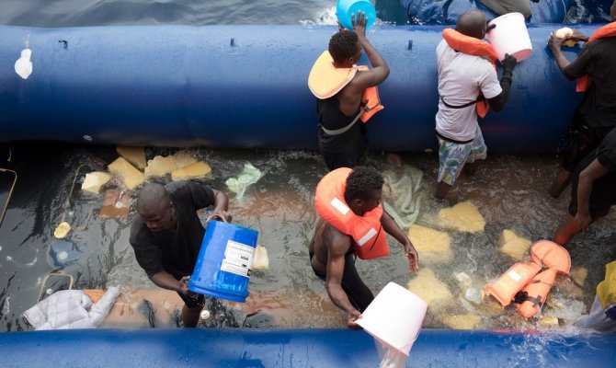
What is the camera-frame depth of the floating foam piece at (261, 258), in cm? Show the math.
Edge pixels: (261, 245), (258, 269)
True size parallel to the image plane ≈ 17.1 cm
Apparent size = √((261 − 258)² + (269 − 245)²) = 24 px
Focal length ≈ 500 px
Distance from the camera = focal length × true size ÷ apparent size = 500 × 17.1 ÷ 24 = 356.2 cm
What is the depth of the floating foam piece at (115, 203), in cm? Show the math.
Edge pixels: (101, 205), (129, 205)
True size parallel to the image plane ≈ 21.8 cm
Apparent size = 129 − 101 = 28 px
Distance from the camera = focal length × true size ÷ apparent size = 500 × 21.8 ÷ 28 = 389.3 cm
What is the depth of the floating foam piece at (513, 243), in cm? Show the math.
Edge pixels: (500, 235), (527, 251)
True size parallel to the image plane ≈ 21.8 cm
Apparent size = √((527 − 500)² + (251 − 235)²) = 31 px
Distance from the camera = focal length × true size ÷ apparent size = 500 × 21.8 ÷ 31 = 351.6 cm
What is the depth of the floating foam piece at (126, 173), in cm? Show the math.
Edge pixels: (113, 161), (140, 184)
True size parallel to the image plane ≈ 29.0 cm
Apparent size = √((140 − 113)² + (184 − 161)²) = 35 px
Distance from the camera = focal length × true size ÷ apparent size = 500 × 29.0 ÷ 35 = 414.3 cm
